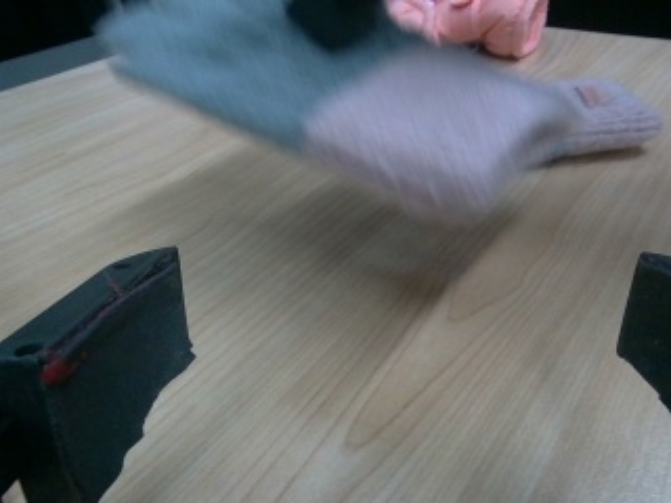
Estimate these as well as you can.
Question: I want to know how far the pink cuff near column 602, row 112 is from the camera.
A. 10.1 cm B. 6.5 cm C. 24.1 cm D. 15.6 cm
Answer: C

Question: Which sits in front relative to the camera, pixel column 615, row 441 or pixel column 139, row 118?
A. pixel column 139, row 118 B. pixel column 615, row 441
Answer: B

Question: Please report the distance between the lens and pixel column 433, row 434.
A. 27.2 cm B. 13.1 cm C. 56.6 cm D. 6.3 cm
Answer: B

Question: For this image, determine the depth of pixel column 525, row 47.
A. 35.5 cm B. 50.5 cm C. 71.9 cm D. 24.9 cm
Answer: A

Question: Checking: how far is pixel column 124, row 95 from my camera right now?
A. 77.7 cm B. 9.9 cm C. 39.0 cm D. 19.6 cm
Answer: C

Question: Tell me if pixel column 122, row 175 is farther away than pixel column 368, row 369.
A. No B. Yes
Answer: B

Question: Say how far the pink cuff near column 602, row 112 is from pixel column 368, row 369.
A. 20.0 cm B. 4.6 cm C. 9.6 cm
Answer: A

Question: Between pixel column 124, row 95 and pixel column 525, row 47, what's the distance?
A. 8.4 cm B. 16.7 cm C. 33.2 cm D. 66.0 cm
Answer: C

